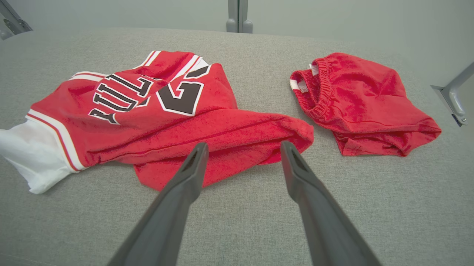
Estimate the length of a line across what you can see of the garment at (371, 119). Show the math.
Physical span: about 18.2 cm
Opposite edges: (323, 57), (400, 156)
Span in pixels = sqrt((400 - 323)^2 + (156 - 57)^2) = 125 px
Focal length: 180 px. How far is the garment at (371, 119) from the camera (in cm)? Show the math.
Depth = focal length * physical span / span in pixels = 180 * 18.2 / 125 = 26.2 cm
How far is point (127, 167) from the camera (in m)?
0.236
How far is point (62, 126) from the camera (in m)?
0.250
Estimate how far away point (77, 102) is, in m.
0.233
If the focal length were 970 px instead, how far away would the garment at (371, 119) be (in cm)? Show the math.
Depth = focal length * physical span / span in pixels = 970 * 18.2 / 125 = 141.2 cm
